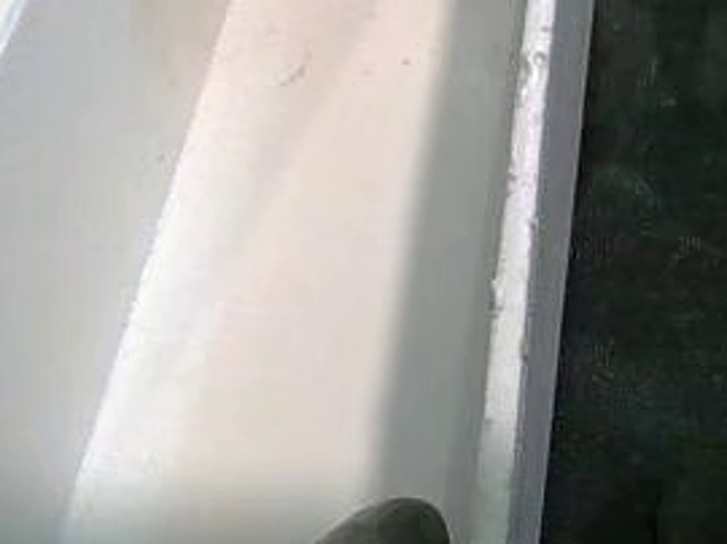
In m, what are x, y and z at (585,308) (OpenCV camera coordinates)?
(0.026, 0.004, 0.127)

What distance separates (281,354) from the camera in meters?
0.15

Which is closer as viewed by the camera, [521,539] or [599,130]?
[521,539]

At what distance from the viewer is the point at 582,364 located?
122 millimetres

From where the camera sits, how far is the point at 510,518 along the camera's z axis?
0.08m

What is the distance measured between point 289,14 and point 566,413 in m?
0.10

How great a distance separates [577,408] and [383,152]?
61 millimetres

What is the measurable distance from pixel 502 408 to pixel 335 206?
0.08 meters

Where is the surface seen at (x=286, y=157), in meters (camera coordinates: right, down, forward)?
(-0.011, -0.017, 0.172)

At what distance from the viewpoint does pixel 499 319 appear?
94mm

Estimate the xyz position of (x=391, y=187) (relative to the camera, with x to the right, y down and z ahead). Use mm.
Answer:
(4, -12, 161)

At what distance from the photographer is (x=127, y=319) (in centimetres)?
16.1

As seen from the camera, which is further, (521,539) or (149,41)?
(149,41)

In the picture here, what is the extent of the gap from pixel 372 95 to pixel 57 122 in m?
0.05

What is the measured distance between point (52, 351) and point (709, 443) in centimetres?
8.6

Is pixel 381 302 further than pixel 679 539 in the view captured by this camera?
Yes

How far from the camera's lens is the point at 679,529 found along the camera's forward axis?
92mm

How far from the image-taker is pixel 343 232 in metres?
0.16

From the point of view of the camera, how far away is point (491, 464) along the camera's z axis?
0.08 meters

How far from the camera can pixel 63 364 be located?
14.9cm

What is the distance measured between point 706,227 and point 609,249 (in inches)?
0.48
